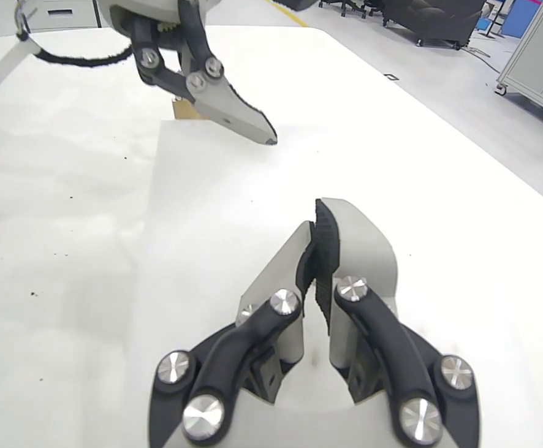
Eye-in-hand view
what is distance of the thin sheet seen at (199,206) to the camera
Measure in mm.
247 millimetres.
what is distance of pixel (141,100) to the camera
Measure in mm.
355 millimetres.
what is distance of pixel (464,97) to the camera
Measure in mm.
2153 millimetres.
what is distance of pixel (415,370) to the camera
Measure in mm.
63 millimetres.
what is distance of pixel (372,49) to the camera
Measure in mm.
2627 millimetres.
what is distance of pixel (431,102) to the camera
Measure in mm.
2005 millimetres.
